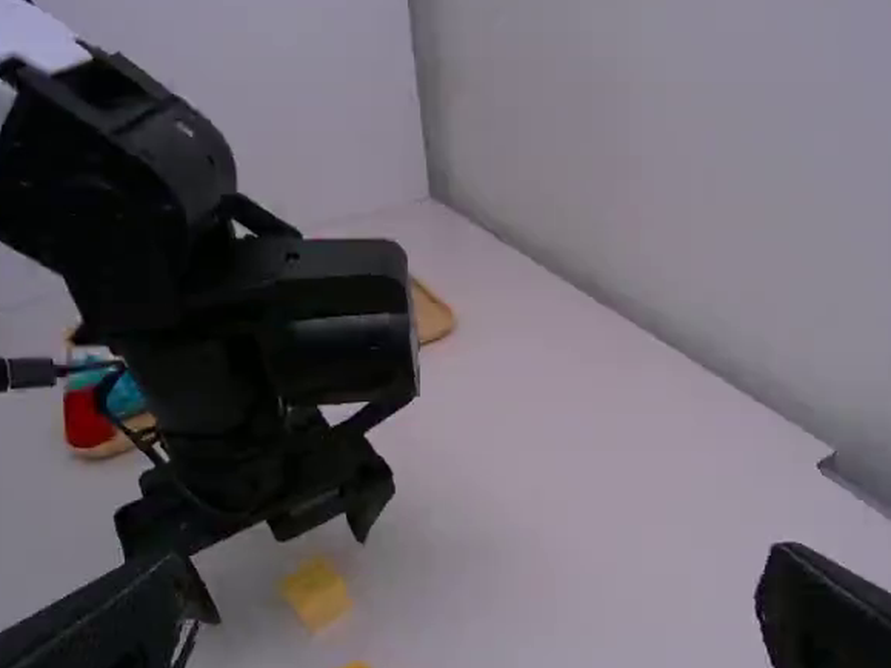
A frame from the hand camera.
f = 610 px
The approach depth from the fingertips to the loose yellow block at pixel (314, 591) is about 20.0 cm.
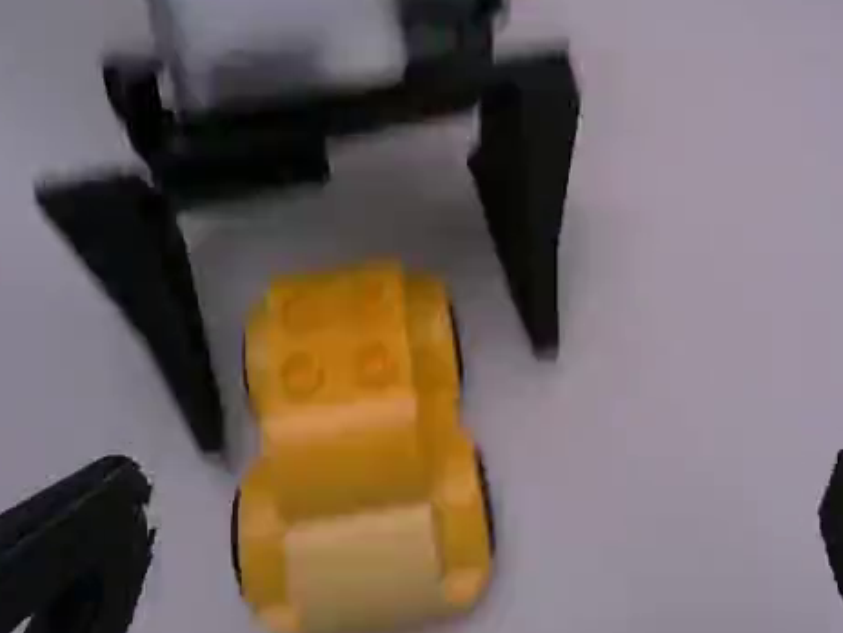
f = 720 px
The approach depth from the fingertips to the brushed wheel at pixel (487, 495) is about 6.5 cm.
